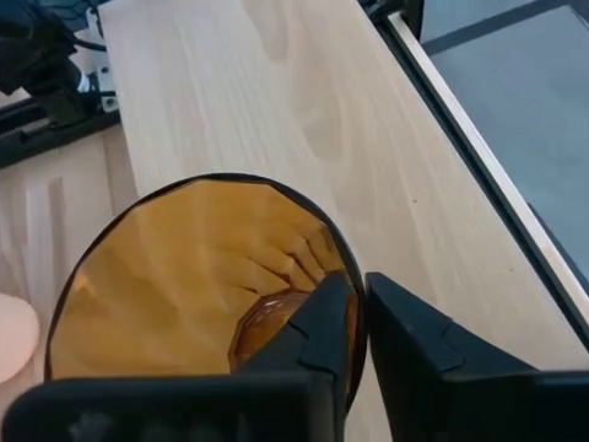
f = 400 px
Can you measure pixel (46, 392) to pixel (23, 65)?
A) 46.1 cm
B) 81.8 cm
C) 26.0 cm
A)
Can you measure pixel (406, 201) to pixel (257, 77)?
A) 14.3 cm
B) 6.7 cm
A)
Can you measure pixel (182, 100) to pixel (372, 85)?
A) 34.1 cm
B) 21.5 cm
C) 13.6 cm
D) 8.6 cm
C)
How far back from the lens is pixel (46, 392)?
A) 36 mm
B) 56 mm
A)
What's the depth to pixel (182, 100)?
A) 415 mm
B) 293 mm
B)
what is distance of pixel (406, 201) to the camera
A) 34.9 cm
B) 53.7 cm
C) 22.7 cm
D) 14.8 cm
C)
